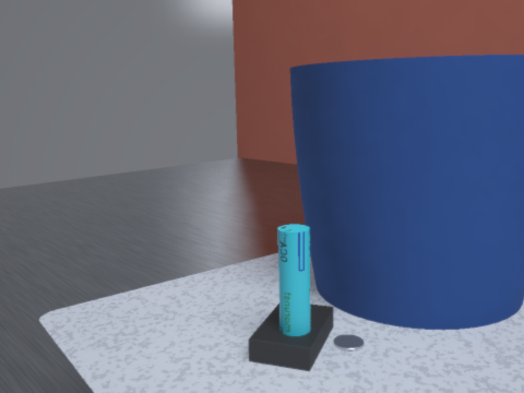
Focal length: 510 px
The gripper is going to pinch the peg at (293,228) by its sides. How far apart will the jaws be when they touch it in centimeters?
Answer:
2
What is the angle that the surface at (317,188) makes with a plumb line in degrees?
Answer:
7
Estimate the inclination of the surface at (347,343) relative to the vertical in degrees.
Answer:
88
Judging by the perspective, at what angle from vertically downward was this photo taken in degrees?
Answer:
79
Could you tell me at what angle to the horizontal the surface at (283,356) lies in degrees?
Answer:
90
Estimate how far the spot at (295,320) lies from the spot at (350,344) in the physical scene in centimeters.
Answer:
4
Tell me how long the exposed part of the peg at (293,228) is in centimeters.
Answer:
7
